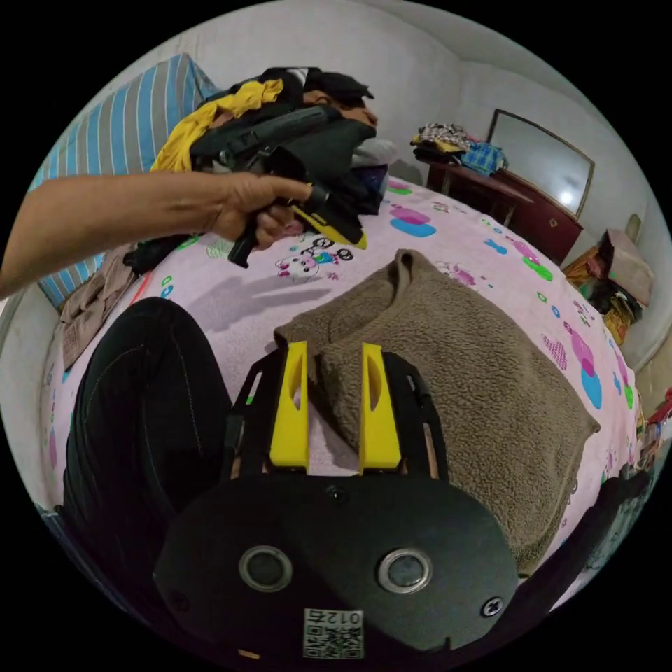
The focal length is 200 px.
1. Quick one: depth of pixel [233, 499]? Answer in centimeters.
4.0 centimeters
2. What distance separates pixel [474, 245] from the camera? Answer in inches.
19.0 inches
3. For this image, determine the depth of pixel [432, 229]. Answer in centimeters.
51.9 centimeters
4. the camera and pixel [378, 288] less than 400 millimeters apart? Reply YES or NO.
YES
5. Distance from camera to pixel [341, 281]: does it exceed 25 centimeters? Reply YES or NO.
YES
